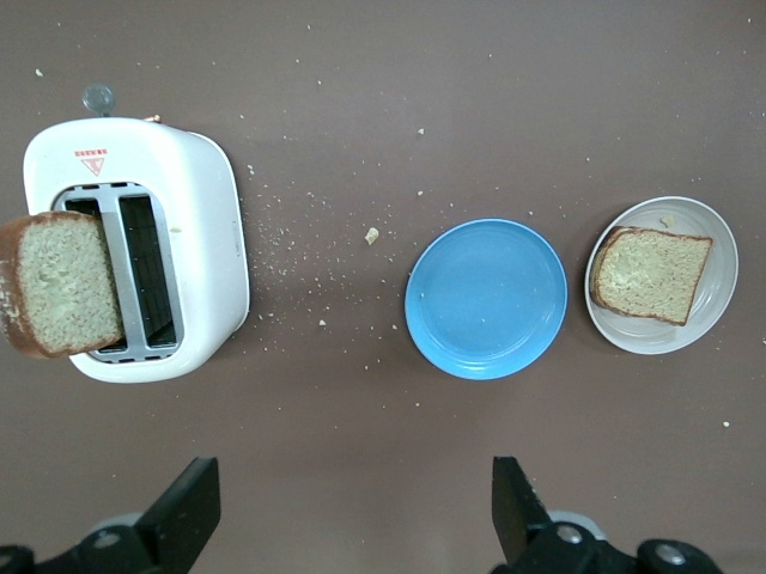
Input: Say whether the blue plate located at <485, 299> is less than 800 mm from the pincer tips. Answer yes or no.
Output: Yes
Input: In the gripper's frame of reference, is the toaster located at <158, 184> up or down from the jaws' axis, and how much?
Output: 130 mm up
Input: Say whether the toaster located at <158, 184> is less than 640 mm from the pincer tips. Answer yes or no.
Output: Yes
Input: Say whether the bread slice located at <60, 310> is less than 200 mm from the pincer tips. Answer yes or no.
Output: No
